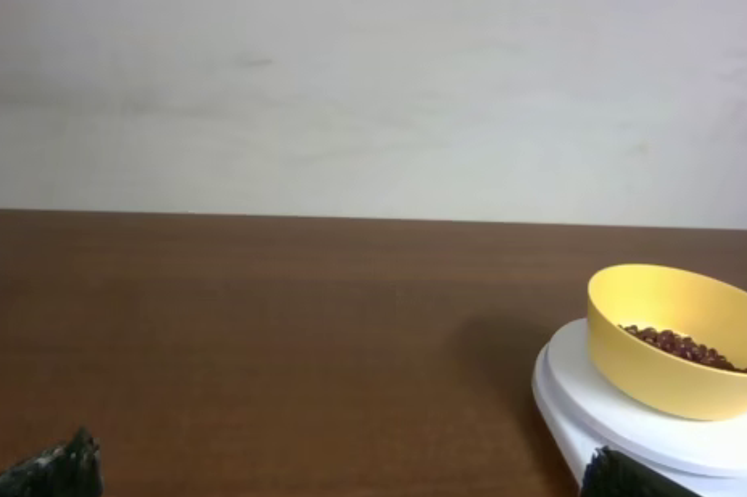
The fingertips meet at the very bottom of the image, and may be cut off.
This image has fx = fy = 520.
> how much distance between gripper fingers and the bowl @ (665,298)
Give it in centimeters. Digits only.
35.0
> State whether the scale @ (741,459) appears left or right of the gripper.
right
> how far forward along the approach axis is the scale @ (741,459) relative to the finger tips
Give it in centimeters. Digits only.
14.4
